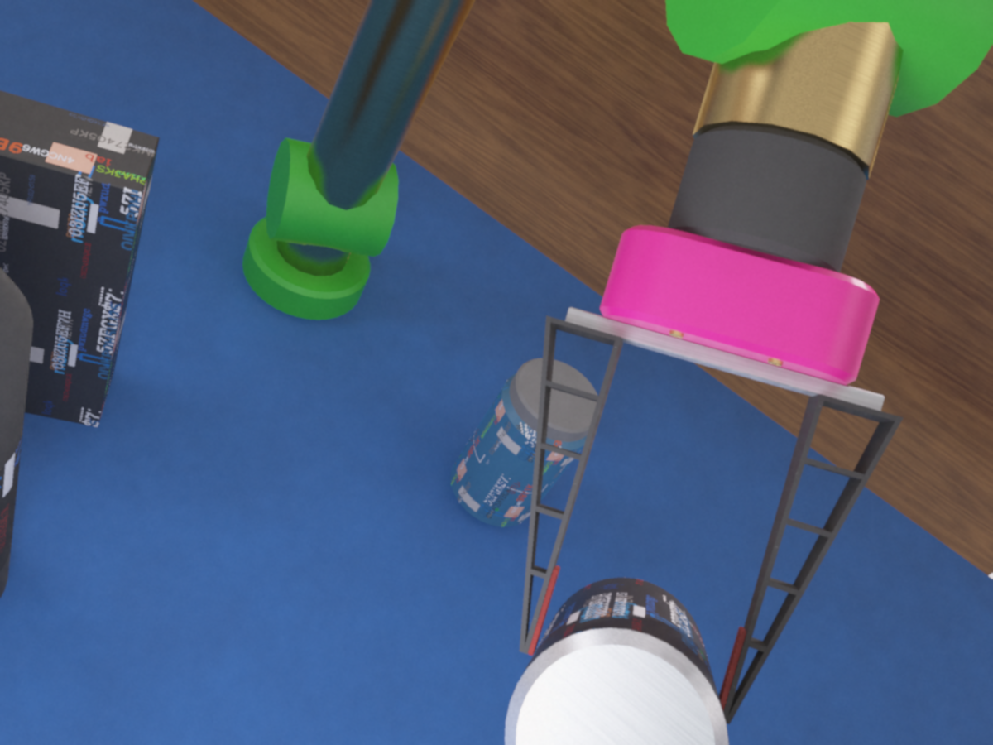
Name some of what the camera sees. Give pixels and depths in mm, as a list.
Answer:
- jar (510,444): 710 mm

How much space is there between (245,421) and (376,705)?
0.790 ft

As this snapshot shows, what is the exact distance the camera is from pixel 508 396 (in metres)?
0.712

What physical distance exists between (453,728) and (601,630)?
15.93 inches

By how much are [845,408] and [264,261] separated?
588 mm

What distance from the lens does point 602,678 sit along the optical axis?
0.933 feet

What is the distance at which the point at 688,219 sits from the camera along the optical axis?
1.087 feet

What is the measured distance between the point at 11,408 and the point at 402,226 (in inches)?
22.33

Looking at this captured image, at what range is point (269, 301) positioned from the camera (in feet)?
2.721

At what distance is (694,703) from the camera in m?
0.280

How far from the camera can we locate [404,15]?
2.042ft

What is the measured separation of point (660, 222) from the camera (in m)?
1.096

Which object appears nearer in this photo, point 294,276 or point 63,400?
point 63,400

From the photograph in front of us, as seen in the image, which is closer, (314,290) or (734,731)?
(734,731)

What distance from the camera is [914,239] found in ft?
3.197

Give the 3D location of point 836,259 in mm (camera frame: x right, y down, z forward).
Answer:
(115, -38, 327)

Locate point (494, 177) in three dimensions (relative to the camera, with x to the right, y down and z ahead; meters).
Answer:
(-0.003, -0.236, 1.168)

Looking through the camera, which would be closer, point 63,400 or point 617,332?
point 617,332
